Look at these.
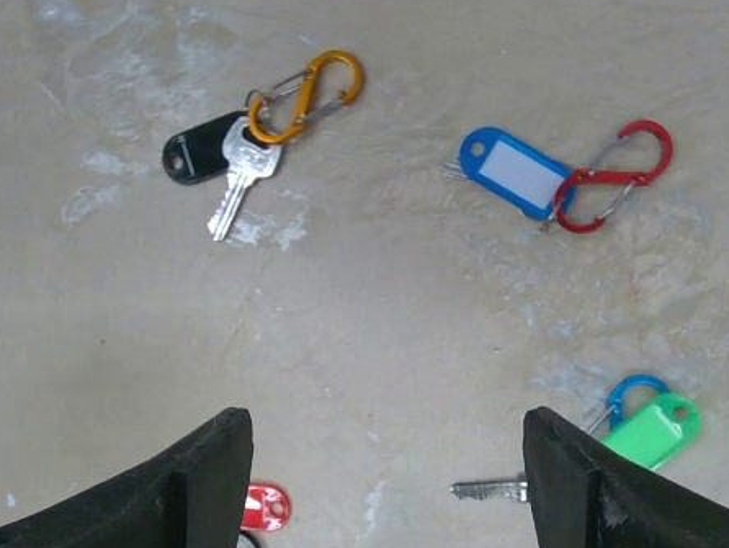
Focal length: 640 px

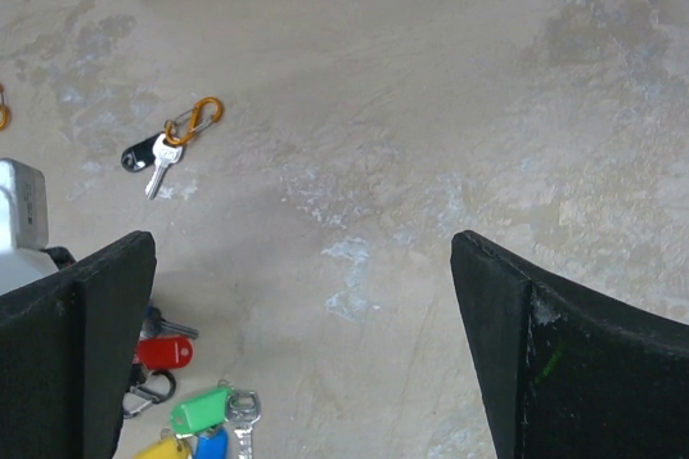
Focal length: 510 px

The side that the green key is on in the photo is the left.
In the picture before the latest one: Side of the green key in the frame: right.
